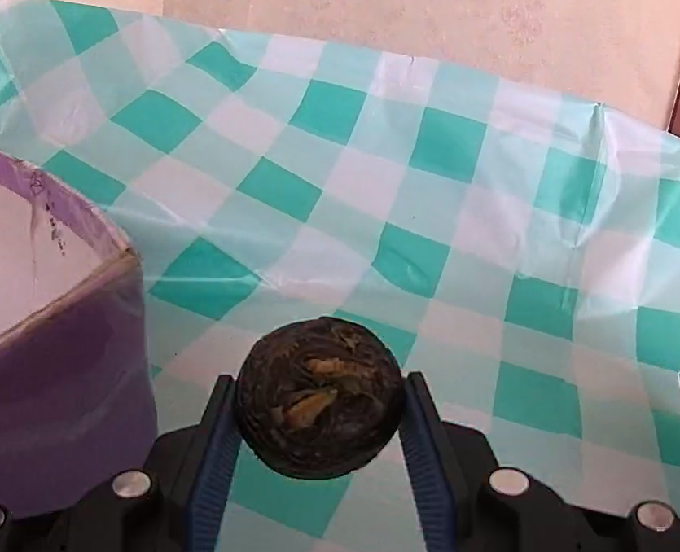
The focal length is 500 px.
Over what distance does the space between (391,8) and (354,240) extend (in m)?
0.59

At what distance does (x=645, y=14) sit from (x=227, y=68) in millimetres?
637

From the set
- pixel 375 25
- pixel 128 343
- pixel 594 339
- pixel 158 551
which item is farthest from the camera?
pixel 375 25

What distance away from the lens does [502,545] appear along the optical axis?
66mm

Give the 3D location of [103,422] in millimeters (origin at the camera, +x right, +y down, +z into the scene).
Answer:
(-58, 36, 111)

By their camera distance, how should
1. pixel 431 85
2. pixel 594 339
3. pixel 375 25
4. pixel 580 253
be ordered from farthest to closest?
pixel 375 25
pixel 431 85
pixel 580 253
pixel 594 339

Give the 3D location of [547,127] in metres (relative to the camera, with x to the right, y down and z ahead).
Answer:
(0.182, -0.128, 0.398)

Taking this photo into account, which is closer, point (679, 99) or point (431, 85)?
point (431, 85)

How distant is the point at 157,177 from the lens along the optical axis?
0.33 metres

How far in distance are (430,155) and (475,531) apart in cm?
38.5

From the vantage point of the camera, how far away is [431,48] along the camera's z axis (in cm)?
77.2

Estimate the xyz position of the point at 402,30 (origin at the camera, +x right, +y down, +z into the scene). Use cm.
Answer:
(10.9, -41.7, 78.0)

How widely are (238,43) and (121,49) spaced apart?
6.07 inches

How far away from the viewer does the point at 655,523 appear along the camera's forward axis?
0.06m

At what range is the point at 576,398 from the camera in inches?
11.33

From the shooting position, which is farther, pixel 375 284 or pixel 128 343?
pixel 375 284

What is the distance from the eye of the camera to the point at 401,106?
0.43 metres

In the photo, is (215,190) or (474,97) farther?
(474,97)

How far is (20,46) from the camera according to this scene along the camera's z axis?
10.39 inches

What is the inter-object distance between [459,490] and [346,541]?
130mm

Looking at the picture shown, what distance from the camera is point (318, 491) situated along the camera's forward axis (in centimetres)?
20.4

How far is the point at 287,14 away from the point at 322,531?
897 millimetres

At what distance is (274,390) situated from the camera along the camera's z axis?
11.2 cm
